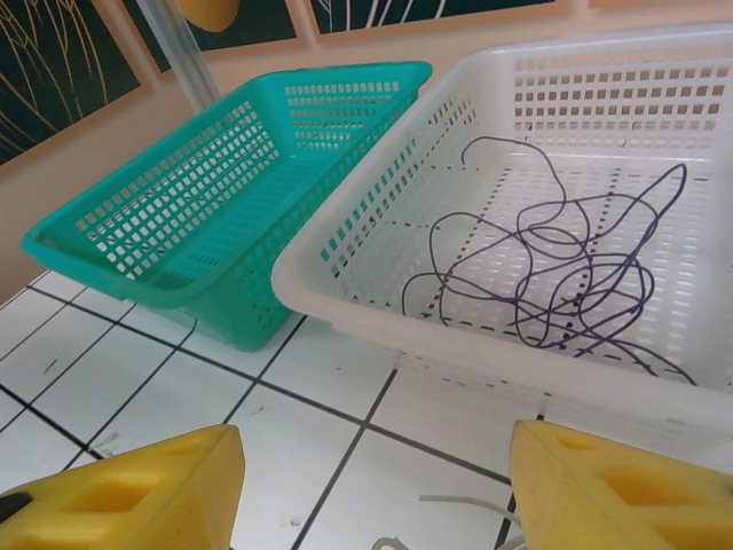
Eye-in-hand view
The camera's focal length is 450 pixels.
Along the gripper's pointing direction, how far is the fingertip plane from the white lattice basket at 378,224?
0.246 m.
